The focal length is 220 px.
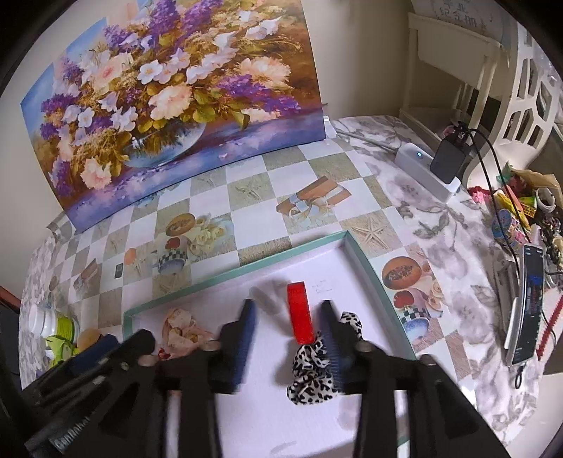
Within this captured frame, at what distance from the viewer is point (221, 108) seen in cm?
28.0

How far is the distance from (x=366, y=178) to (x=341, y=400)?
0.290 metres

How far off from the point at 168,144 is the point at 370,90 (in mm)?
432

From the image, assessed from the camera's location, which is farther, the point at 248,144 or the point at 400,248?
the point at 248,144

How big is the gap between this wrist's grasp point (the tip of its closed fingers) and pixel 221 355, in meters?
0.060

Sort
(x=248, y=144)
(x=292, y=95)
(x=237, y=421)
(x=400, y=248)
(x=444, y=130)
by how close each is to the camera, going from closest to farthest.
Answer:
(x=237, y=421)
(x=400, y=248)
(x=292, y=95)
(x=248, y=144)
(x=444, y=130)

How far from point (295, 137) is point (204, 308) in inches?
11.90

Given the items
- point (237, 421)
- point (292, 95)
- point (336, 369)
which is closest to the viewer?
point (336, 369)

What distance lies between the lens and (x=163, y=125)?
0.270 meters

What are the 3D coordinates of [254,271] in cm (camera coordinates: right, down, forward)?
(-3.2, 2.4, 23.0)

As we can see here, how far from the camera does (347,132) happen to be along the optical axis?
1.178ft

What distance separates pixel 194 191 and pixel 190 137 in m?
0.094

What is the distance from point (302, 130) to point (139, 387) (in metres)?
0.385

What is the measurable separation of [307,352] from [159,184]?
362mm

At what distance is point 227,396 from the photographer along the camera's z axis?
18.0 cm

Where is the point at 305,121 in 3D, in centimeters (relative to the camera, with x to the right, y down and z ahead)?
(3.6, -21.6, 32.2)

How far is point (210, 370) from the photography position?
0.220 feet

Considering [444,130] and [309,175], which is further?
[444,130]

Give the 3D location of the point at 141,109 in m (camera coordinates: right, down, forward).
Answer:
(-0.231, -0.224, 0.238)

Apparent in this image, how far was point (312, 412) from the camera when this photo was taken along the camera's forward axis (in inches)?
6.49

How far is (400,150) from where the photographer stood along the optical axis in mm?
288

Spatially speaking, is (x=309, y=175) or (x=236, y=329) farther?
(x=309, y=175)

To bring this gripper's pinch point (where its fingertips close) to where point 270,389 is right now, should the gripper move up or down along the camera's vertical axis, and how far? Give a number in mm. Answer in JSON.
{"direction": "down", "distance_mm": 102}

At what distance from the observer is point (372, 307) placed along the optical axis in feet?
0.687

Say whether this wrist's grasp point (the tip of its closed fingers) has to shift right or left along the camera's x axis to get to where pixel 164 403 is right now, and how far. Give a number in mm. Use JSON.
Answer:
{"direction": "left", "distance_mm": 45}

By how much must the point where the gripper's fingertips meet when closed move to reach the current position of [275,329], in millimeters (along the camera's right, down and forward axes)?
(-11, 47, 82)

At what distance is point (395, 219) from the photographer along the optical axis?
0.847 ft
